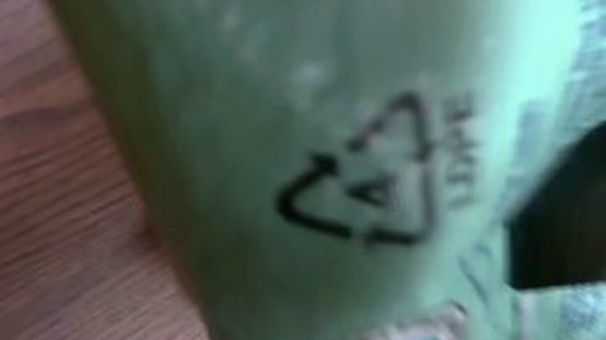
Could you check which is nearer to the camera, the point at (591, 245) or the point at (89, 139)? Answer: The closer one is the point at (591, 245).
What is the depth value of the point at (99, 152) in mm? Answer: 241 millimetres or so.
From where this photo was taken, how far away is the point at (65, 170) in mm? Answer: 236 millimetres, roughly.
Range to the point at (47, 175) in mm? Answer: That's 233 millimetres.
